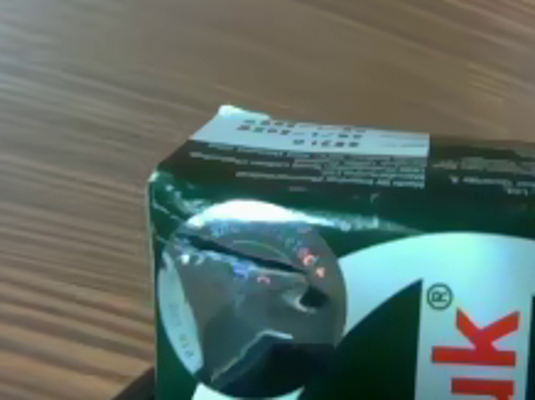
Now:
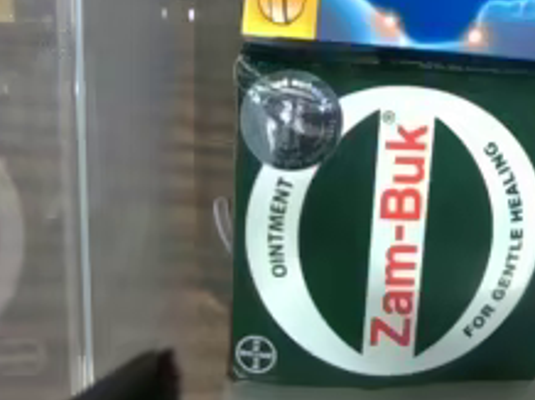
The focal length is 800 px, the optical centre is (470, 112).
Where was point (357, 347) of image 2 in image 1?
out of view
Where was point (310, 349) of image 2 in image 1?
out of view
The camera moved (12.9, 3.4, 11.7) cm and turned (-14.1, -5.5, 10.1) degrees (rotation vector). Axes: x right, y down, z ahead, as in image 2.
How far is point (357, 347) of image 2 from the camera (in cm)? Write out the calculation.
In image 1: out of view, so can't triangulate
Depth by eye: about 15.0 cm
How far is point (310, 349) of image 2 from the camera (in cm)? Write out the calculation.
In image 1: out of view, so can't triangulate
Depth by eye: about 14.9 cm
